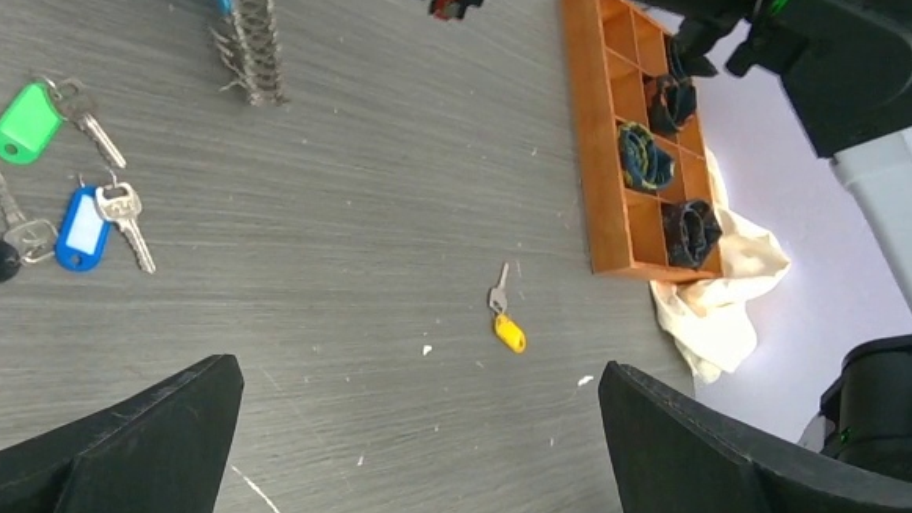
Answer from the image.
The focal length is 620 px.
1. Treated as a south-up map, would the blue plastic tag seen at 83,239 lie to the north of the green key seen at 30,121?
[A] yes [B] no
[A] yes
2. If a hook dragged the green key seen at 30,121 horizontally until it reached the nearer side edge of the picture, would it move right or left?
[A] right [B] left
[B] left
